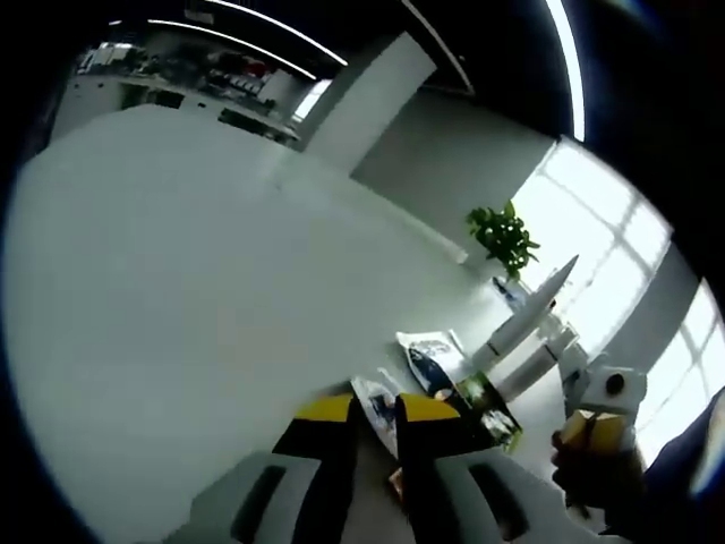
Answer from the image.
Question: Which of these is closer to the viewer: the point at <313, 167> or the point at <411, 270>?
Answer: point at <411, 270>

Question: Looking at this photo, what's the depth of the sachet near <380, 402>? (Unit: inches) Just the number.
Answer: 5.3

Question: For this image, determine the depth of the point at <258, 235>. (Unit: inches) Just the number.
Answer: 8.3

